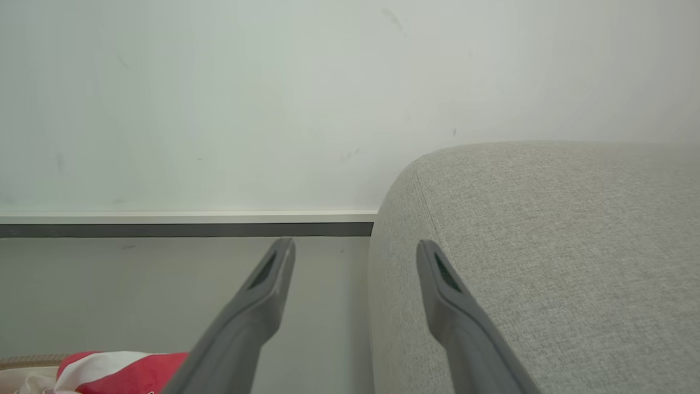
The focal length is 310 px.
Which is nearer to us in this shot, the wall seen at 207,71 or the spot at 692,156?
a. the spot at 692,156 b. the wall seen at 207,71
a.
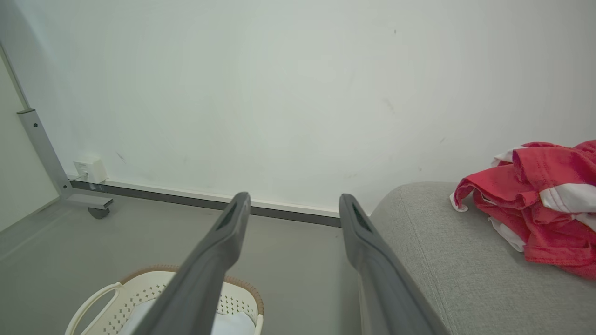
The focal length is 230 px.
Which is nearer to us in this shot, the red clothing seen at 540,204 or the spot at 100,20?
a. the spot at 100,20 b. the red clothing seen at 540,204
b.
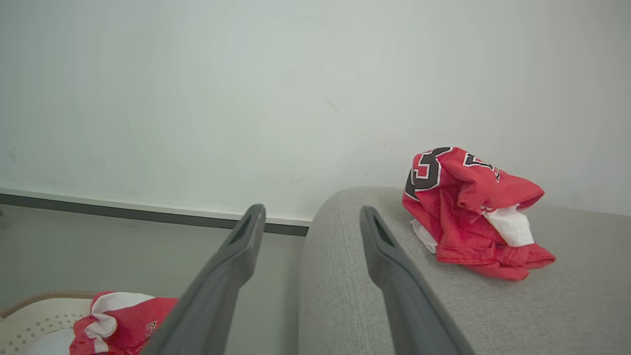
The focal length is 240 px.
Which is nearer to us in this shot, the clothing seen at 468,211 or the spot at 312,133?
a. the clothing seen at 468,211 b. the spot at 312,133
a.
